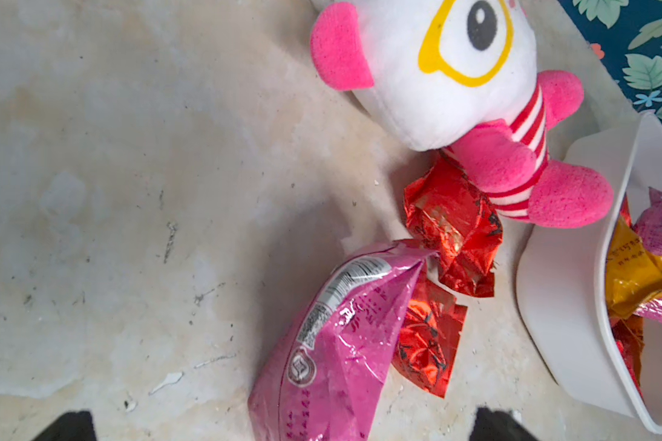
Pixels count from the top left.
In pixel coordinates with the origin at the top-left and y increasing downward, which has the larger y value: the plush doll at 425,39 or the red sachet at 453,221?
The red sachet.
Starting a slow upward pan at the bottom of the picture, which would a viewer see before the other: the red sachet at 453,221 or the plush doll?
The red sachet.
